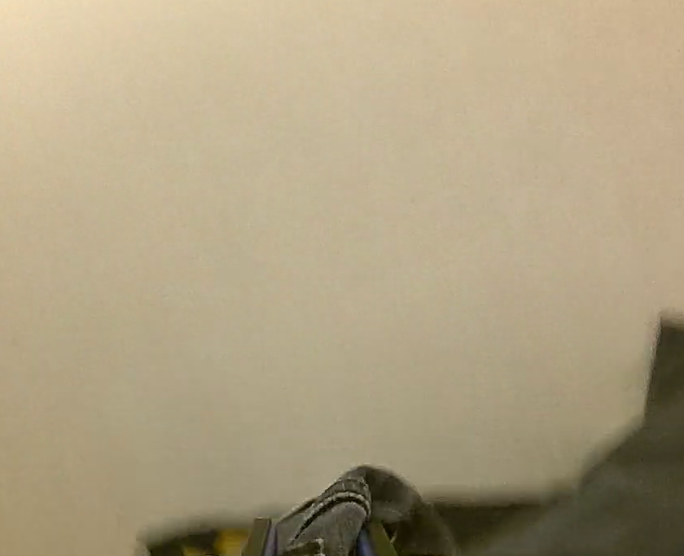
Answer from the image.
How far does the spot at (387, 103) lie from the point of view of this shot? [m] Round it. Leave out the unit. 0.46
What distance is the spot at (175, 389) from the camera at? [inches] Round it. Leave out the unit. 19
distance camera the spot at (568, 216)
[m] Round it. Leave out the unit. 0.48
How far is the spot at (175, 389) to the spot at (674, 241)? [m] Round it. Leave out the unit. 0.45
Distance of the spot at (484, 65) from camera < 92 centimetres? Yes.
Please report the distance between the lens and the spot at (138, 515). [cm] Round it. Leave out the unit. 48
